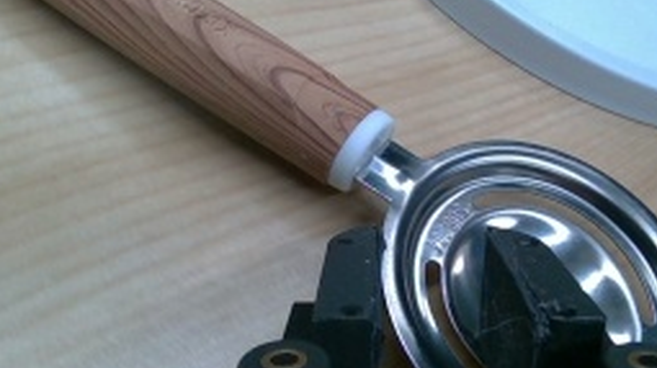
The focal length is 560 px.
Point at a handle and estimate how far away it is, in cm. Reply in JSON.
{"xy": [132, 3], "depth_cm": 11.1}
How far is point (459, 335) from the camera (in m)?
0.097
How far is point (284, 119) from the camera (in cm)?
11.2
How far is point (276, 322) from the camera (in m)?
0.106
